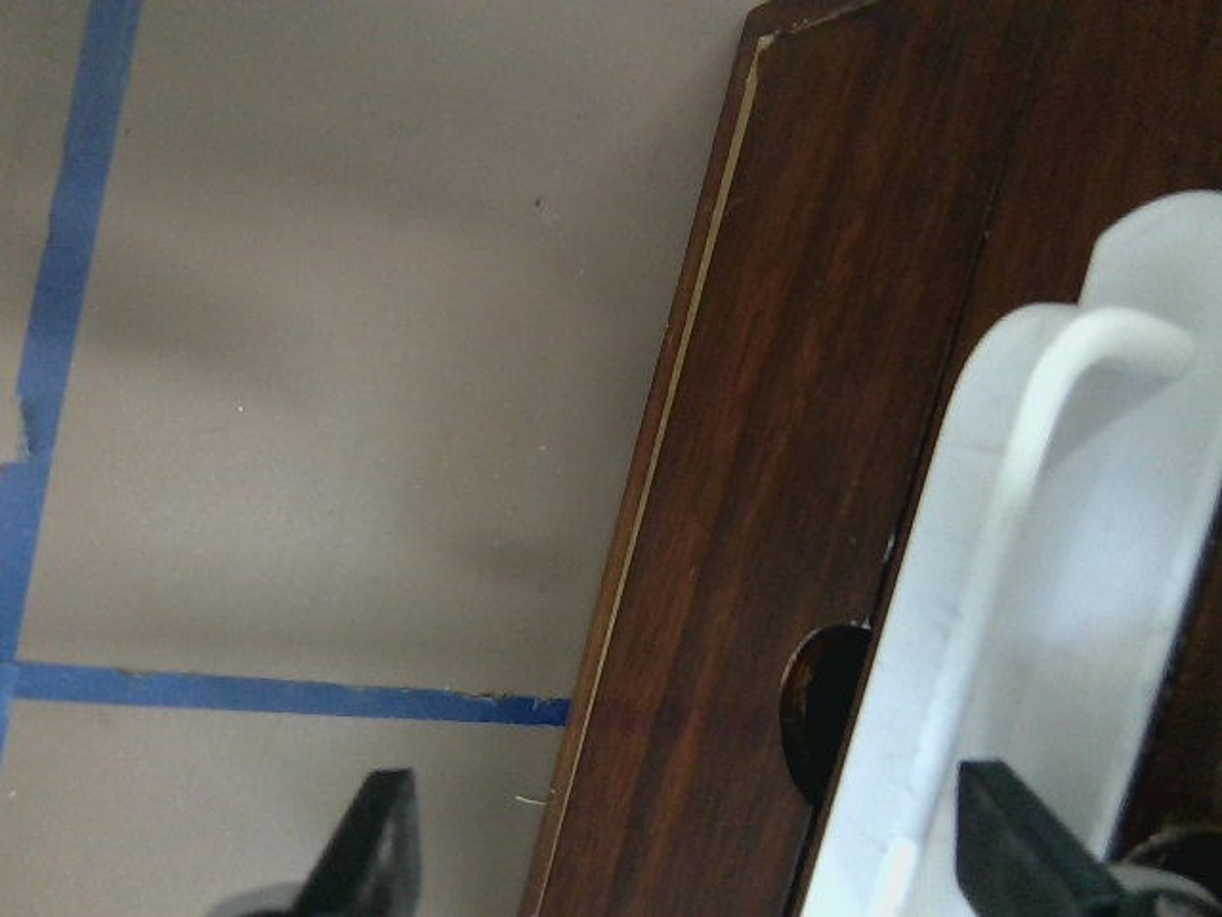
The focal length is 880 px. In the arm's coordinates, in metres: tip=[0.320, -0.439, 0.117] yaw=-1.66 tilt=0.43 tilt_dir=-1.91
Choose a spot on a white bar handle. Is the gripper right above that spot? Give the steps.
White bar handle: at (1051, 572)
Where the gripper would land: (493, 583)
Error right in the image ≈ 0.039 m
Error up in the image ≈ 0.048 m
Image right, in the arm's axes = (cos(yaw), sin(yaw)) = (cos(-1.66), sin(-1.66)) = (-0.089, -0.996)
Image up, in the arm's axes = (-sin(yaw), cos(yaw)) = (0.996, -0.089)
Move = error right × image right + error up × image up = 0.039 × (-0.089, -0.996) + 0.048 × (0.996, -0.089) = (0.044, -0.043) m
New position = tip + move = (0.320, -0.439) + (0.044, -0.043) = (0.364, -0.482) m
Length of the move = √(0.044² + (-0.043)²) = 0.062 m
Lined up (within 0.02 m)? 0.062 ≥ 0.02, so no
